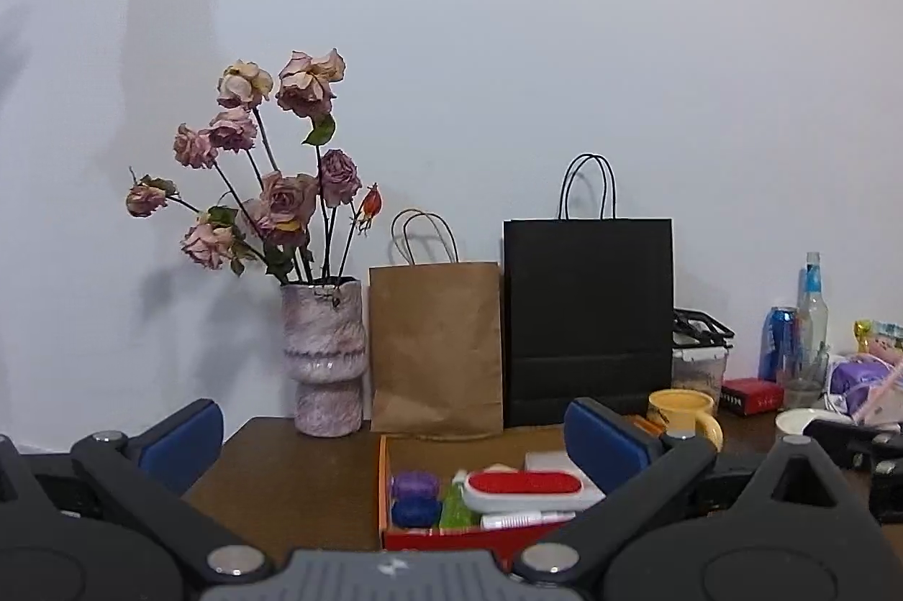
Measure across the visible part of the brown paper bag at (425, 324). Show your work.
True size ≈ 20.6 cm
Edge pixels: (369, 326), (500, 323)
Size in pixels = √((500 − 369)² + (326 − 323)²) = 131 px
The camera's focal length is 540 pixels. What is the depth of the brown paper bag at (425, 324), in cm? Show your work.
Depth = focal length × true size / size in pixels = 540 × 20.6 / 131 = 84.9 cm
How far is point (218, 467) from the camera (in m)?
0.68
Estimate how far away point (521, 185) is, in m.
0.85
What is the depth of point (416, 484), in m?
0.58
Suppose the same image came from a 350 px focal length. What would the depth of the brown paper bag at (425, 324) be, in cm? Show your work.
Depth = focal length × true size / size in pixels = 350 × 20.6 / 131 = 55.0 cm
